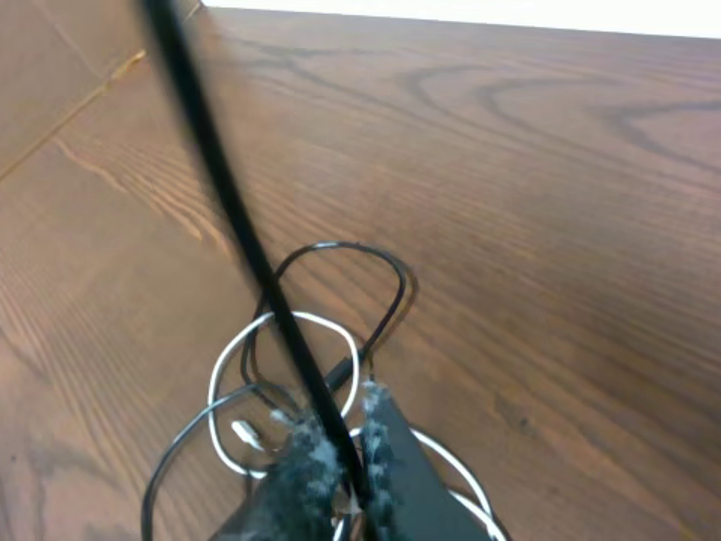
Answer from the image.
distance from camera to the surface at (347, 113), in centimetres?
49.0

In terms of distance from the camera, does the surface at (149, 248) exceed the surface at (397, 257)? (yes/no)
yes

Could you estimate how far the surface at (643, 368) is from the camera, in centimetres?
26.7

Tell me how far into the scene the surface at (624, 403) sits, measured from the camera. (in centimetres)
26.1

